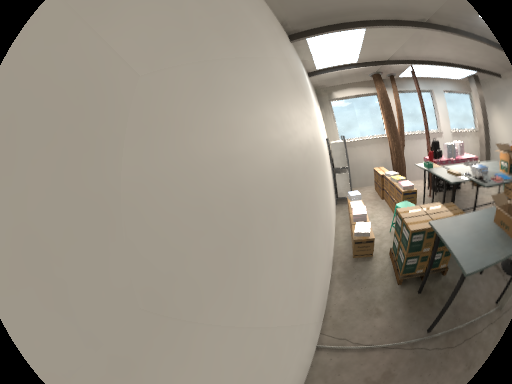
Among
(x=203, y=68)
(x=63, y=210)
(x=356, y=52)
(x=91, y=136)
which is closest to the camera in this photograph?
(x=63, y=210)

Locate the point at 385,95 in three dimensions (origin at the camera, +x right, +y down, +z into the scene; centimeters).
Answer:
(287.0, -213.8, 262.0)

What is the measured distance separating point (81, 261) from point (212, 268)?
142 mm

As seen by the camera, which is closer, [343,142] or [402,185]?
[402,185]

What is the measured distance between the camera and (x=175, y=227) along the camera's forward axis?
0.487ft

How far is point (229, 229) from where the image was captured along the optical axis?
22.2 cm

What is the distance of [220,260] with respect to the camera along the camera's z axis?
198 mm

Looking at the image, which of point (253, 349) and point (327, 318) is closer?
point (253, 349)

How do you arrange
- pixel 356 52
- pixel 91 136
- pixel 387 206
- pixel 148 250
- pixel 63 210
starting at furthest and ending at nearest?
pixel 387 206 > pixel 356 52 > pixel 148 250 > pixel 91 136 > pixel 63 210

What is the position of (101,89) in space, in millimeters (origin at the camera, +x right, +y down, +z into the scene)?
(-126, -84, 81)

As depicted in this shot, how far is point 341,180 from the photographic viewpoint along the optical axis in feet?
11.001

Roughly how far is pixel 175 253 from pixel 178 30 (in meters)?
0.286

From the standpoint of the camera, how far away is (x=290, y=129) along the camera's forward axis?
578mm

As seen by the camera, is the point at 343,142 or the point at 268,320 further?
the point at 343,142

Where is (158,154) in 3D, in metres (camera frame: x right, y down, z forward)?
(-0.090, -0.035, 0.139)

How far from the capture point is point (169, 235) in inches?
5.55

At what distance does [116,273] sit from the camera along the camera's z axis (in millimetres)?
89

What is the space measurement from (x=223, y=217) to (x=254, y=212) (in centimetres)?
8.2

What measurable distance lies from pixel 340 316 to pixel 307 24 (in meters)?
2.933

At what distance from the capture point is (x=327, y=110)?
12.669 feet

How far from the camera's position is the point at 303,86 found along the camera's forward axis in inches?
51.86

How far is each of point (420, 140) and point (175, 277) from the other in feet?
17.773

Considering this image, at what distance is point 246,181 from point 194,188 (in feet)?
0.363
